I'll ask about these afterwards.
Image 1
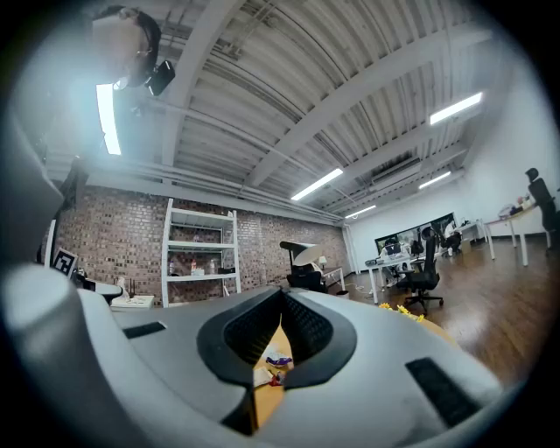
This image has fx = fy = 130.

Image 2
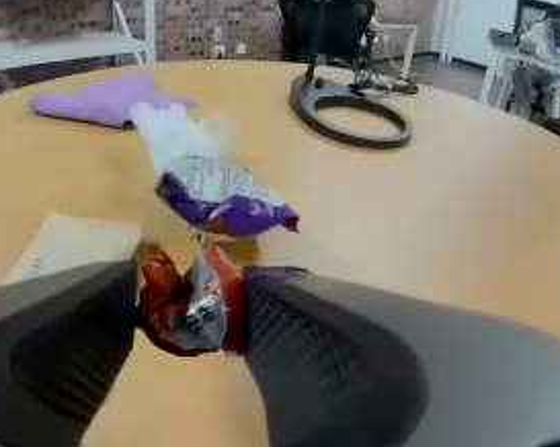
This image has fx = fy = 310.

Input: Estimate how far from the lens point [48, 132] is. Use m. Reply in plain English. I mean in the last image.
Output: Point [48, 132] sits about 0.27 metres away.
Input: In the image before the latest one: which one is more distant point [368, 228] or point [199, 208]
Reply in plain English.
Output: That's point [368, 228].
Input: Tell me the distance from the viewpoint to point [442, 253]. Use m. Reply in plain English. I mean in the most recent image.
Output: It's 0.24 metres away.
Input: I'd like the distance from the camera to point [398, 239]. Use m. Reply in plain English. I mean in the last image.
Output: Somewhere near 0.25 metres.
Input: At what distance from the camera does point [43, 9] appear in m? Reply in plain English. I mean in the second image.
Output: Somewhere near 1.29 metres.
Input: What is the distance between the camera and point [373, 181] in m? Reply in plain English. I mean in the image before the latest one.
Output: 3.29 metres from the camera.
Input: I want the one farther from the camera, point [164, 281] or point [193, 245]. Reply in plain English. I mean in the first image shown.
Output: Point [193, 245] is deeper.
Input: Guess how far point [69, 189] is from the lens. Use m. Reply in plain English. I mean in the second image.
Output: Roughly 0.22 metres from the viewpoint.
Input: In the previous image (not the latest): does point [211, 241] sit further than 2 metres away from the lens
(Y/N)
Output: Y
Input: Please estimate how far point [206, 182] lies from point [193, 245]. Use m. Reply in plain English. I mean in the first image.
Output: Best guess: 1.32 metres.
